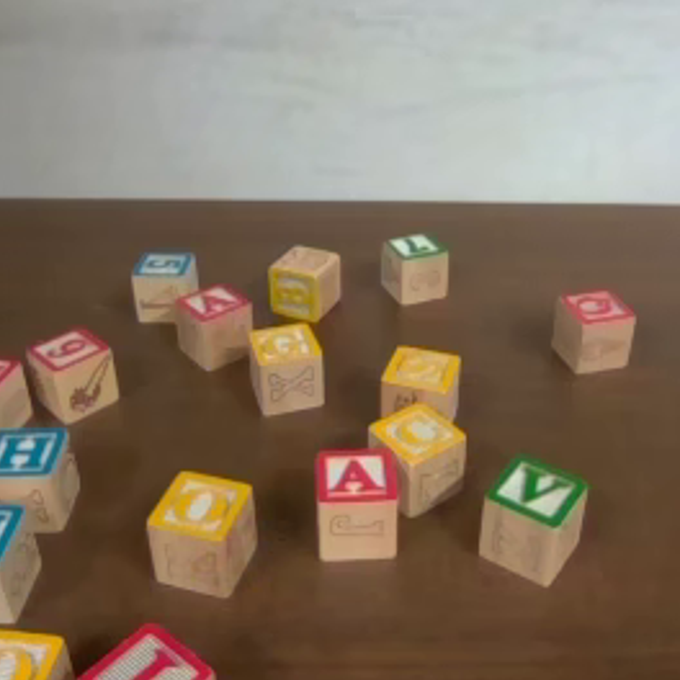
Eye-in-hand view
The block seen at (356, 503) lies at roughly 30.9 centimetres from the camera.
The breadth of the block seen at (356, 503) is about 2.9 centimetres.
